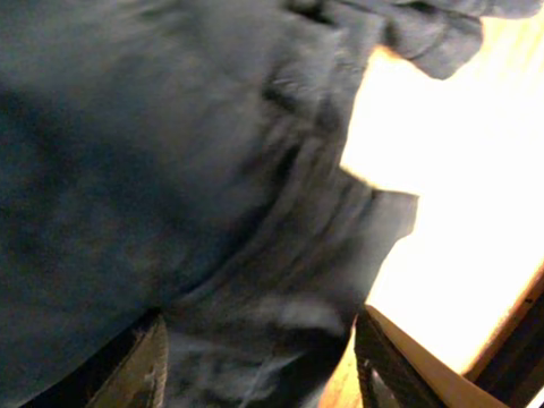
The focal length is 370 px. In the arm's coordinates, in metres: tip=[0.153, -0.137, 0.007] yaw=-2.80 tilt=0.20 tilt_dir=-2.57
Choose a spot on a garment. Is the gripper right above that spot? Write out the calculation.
Garment: at (127, 188)
Where the gripper would land: (246, 295)
Gap right in the image ≈ -0.031 m
Gap up in the image ≈ 0.035 m
Image right, in the arm's axes = (cos(yaw), sin(yaw)) = (cos(-2.80), sin(-2.80)) = (-0.942, -0.335)
Image up, in the arm's axes = (-sin(yaw), cos(yaw)) = (0.335, -0.942)
Move = gap right × image right + gap up × image up = -0.031 × (-0.942, -0.335) + 0.035 × (0.335, -0.942) = (0.041, -0.023) m
Goal = tip + move = (0.153, -0.137) + (0.041, -0.023) = (0.194, -0.160) m
Distance to move = √(0.041² + (-0.023)²) = 0.047 m
Lined up (within 0.02 m)? 0.047 ≥ 0.02, so no
